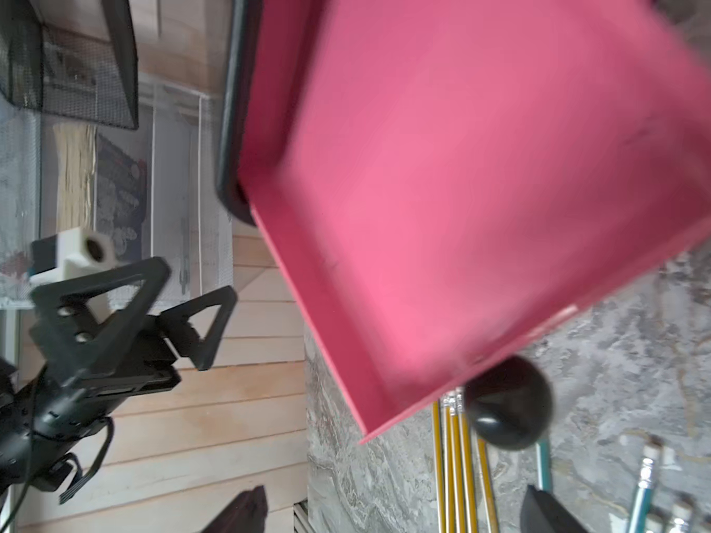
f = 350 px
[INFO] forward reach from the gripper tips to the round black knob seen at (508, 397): 0.026 m
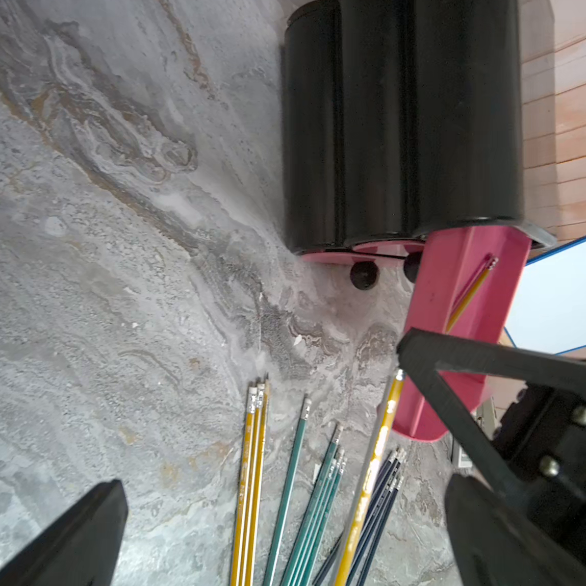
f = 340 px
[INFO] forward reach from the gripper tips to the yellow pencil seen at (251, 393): 0.161 m
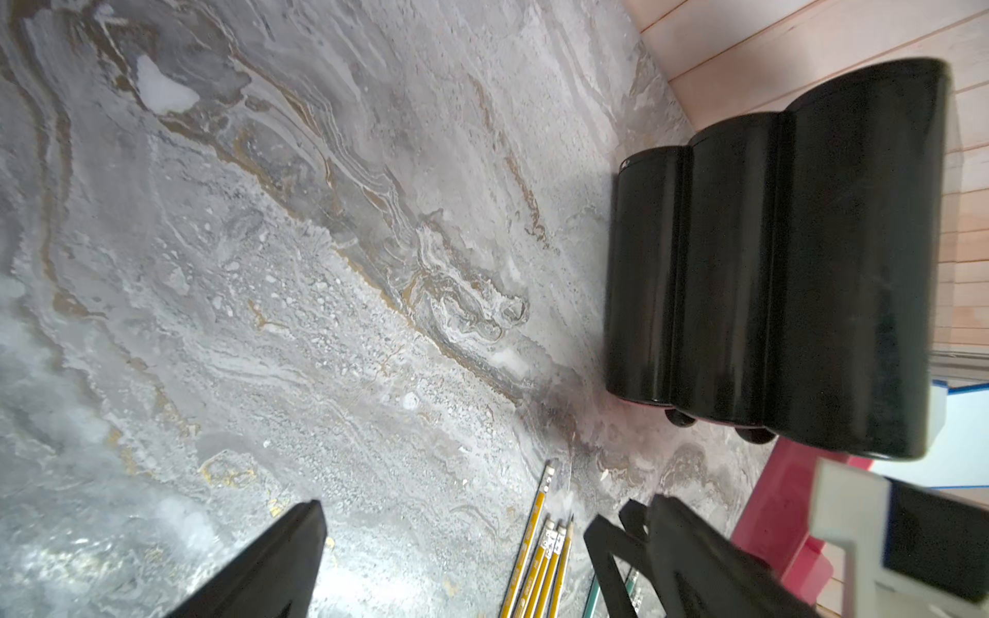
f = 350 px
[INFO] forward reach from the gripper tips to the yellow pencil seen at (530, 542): 0.107 m
